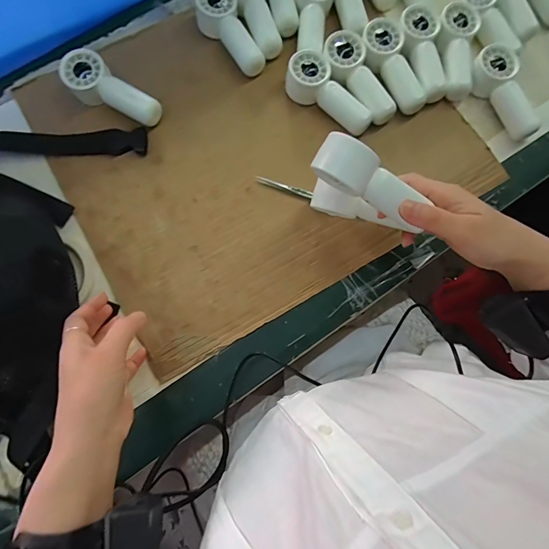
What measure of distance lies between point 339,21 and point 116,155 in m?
0.312

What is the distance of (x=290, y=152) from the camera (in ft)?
1.332

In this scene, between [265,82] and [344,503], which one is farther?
[265,82]

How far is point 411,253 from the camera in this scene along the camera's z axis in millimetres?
389

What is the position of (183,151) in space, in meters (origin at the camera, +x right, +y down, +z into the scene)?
(-0.104, -0.141, 0.404)

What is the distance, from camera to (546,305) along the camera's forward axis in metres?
0.299

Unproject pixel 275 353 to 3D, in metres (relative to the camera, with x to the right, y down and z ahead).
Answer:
(0.001, 0.081, 0.361)

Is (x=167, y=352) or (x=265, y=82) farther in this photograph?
(x=265, y=82)

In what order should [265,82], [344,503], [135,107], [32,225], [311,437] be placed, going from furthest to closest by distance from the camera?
1. [265,82]
2. [135,107]
3. [32,225]
4. [311,437]
5. [344,503]

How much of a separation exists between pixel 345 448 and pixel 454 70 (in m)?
0.421

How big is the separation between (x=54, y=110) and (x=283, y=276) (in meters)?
0.324

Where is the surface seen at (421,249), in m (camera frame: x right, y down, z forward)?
(0.161, -0.027, 0.387)

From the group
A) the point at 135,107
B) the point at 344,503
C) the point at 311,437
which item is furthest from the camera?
the point at 135,107

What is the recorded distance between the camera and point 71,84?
0.381 metres

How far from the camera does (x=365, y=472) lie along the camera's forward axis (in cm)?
21.0

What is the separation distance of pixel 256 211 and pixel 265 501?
26.9 centimetres

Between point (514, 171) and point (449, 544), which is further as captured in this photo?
point (514, 171)

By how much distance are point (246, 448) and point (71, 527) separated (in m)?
0.127

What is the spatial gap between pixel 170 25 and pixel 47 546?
1.678ft

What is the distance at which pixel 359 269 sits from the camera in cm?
38.0

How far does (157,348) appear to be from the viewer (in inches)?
13.85

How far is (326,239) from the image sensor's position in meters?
0.386

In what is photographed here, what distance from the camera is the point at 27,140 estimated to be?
39.4 cm
